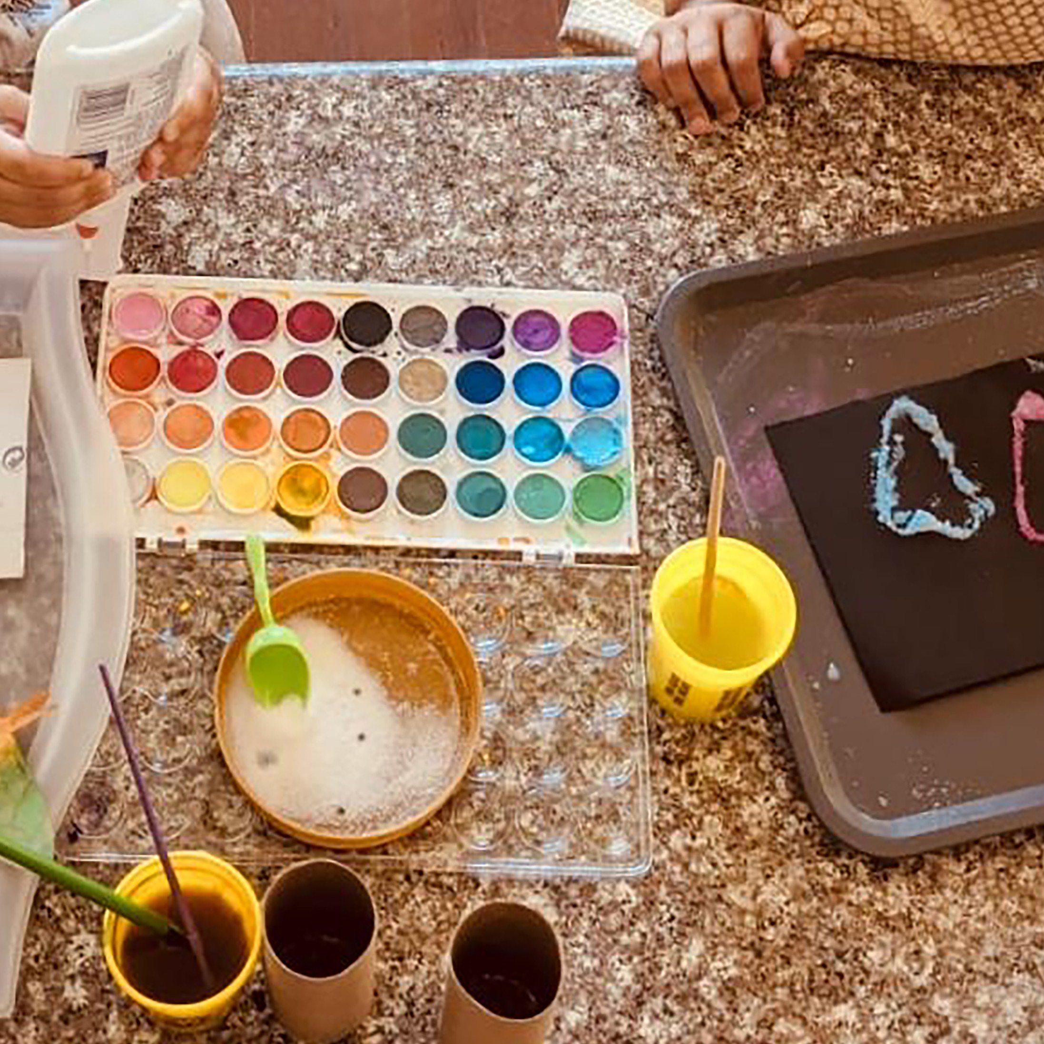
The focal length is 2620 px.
**Question:** Before the grasp: does the terracotta bowl located at (x=404, y=603) fit within a 6.7 cm grip aperture? Return JSON.
**Answer:** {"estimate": false}

**Question:** What's the actual width across the yellow plastic cup located at (x=732, y=628), in cm? Roughly is fine. Return JSON.
**Answer:** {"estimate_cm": 6}

**Question:** The watercolor paint set located at (x=373, y=413) — how long is it, in cm? Roughly is fine. Return JSON.
**Answer:** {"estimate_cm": 24}

**Question:** Out of the wooden stirring stick located at (x=158, y=836) and the terracotta bowl located at (x=404, y=603), which one is the farther away? Return JSON.
**Answer:** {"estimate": "terracotta bowl"}

**Question:** What's the z-distance of the yellow plastic cup located at (x=732, y=628) from the camera, in cm? Roughly is fine. Return JSON.
**Answer:** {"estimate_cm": 113}

